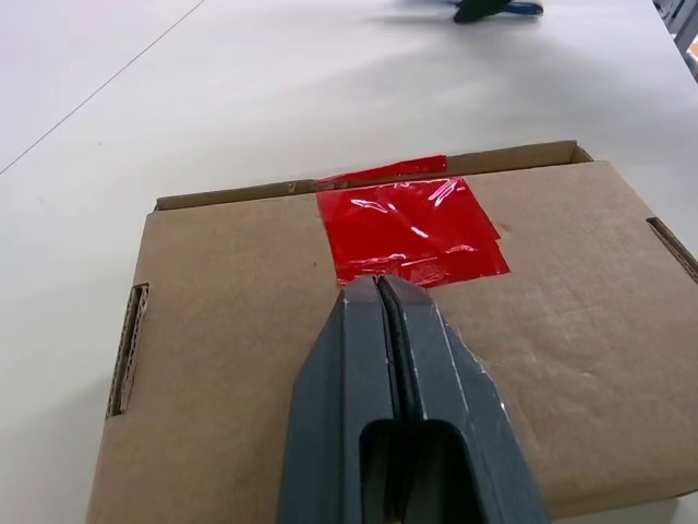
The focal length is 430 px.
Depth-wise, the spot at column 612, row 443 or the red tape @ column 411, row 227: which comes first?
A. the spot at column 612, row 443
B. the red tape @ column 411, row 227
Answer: A.
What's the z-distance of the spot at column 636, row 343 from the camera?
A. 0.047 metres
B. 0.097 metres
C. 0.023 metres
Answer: B.
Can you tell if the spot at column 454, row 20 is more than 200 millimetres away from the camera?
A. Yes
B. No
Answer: A.
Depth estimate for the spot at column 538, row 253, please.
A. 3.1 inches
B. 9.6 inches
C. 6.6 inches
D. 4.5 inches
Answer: D.
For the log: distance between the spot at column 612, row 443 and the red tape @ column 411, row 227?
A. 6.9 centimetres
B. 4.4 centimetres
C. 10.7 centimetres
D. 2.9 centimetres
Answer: A.
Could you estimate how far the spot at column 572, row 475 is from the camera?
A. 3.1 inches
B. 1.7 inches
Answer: A.
